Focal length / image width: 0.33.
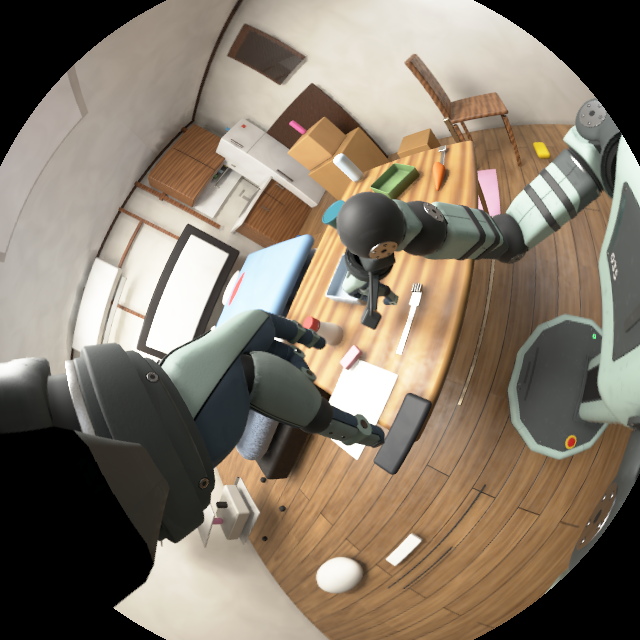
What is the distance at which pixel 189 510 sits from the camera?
28mm

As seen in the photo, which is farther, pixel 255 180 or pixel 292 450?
pixel 255 180

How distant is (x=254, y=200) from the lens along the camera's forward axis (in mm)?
2498

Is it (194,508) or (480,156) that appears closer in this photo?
(194,508)

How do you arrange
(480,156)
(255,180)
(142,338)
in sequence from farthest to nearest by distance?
(255,180) > (142,338) > (480,156)

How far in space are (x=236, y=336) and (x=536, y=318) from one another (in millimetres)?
1213

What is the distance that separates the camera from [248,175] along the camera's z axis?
265.8 centimetres

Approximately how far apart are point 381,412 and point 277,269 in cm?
119.9

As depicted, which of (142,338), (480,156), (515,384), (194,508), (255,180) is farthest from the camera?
(255,180)

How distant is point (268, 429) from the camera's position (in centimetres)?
124.9

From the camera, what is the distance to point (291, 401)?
79mm

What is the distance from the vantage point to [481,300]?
91.5cm

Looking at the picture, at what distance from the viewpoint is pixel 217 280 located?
2693 mm

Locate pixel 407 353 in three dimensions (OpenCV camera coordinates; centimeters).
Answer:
(15.7, 6.0, 35.9)

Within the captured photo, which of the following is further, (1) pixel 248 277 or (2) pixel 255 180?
(2) pixel 255 180

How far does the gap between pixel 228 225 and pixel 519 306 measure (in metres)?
3.608

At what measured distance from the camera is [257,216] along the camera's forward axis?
2.618 metres

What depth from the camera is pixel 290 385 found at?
0.080 metres

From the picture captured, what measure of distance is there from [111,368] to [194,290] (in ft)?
9.769

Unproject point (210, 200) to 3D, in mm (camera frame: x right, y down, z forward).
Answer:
(-1683, -1836, 2631)

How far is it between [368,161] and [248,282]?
1775 millimetres

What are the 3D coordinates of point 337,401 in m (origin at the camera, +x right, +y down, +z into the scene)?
(0.037, 0.172, 0.429)

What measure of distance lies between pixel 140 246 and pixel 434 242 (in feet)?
11.567
